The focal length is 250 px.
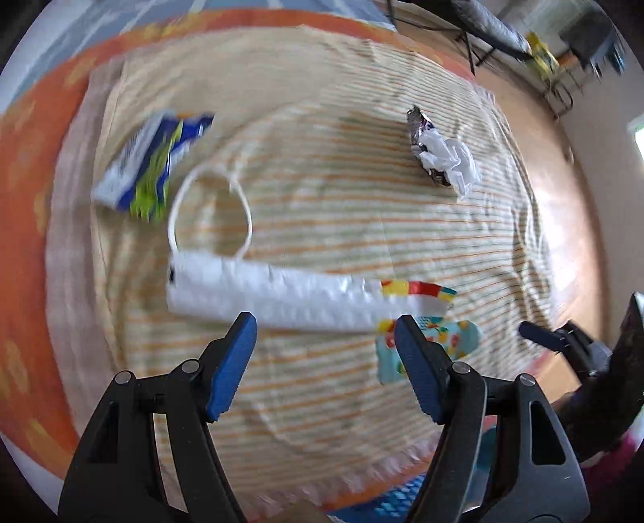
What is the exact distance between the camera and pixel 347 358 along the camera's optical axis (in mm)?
170

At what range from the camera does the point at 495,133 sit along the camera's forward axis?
301 mm

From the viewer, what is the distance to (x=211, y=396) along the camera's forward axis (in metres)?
0.060

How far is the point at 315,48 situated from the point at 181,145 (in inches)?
8.10

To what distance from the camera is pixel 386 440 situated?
16.8 cm

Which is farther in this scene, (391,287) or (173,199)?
(391,287)

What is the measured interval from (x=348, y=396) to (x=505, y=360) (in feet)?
0.691

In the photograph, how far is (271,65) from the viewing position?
19.8 centimetres

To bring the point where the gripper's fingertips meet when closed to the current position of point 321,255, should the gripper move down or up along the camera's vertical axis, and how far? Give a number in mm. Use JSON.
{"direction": "up", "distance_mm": 34}

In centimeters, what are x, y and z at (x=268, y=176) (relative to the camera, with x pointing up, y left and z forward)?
(5.8, 4.1, 17.8)

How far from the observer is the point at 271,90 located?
0.631ft

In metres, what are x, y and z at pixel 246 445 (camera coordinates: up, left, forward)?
(-0.143, 0.057, 0.138)

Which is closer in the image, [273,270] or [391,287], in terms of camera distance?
[273,270]

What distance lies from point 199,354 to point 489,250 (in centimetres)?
29.4

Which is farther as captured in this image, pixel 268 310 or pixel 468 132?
pixel 468 132

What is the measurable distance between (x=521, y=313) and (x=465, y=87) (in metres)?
0.382

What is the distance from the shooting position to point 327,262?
17.9cm

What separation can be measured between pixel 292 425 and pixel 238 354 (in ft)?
0.351

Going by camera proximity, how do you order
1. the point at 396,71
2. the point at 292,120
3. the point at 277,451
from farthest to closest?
1. the point at 396,71
2. the point at 292,120
3. the point at 277,451

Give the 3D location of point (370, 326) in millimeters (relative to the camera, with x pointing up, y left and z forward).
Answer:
(-54, -36, 178)

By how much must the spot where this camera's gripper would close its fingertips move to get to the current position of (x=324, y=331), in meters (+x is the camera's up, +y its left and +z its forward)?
(-0.019, -0.001, 0.039)

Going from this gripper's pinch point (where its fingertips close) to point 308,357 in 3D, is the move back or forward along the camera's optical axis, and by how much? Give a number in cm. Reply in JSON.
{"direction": "forward", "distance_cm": 3.2}

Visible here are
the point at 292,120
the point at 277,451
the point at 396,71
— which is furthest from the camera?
the point at 396,71

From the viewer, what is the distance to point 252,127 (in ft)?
0.592

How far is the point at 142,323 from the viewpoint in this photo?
0.132 metres

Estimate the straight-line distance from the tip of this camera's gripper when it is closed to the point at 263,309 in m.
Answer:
0.047

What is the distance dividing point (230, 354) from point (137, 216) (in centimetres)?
13.6
